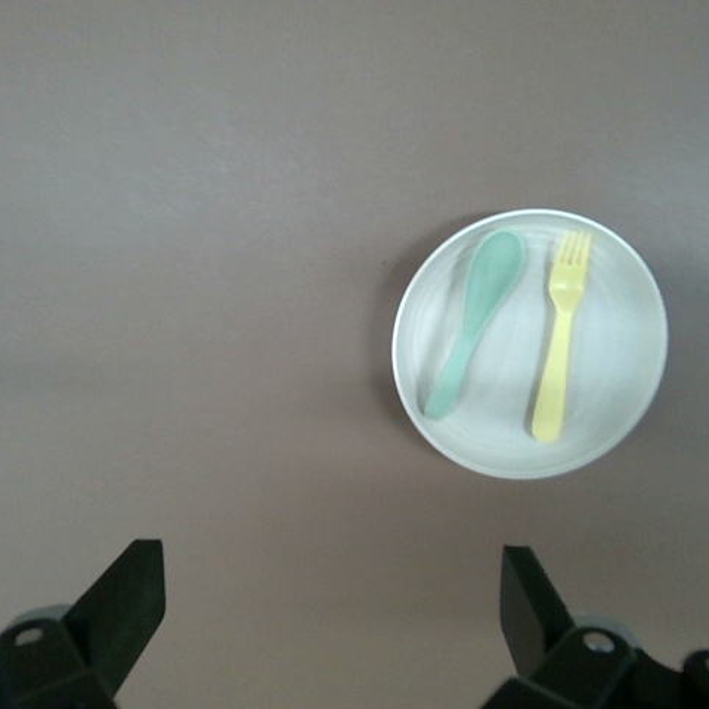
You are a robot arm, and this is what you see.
[request] How wide is the plate, so I know how far to open the claw?
[reply] 20.1 centimetres
[request] How far is the plate from me, looking through this camera?
[reply] 43.3 centimetres
[request] How far off is the fork from whoever took this picture?
[reply] 42.0 centimetres
[request] Along the viewing direction, how far away is the grey-green spoon?
[reply] 41.3 centimetres
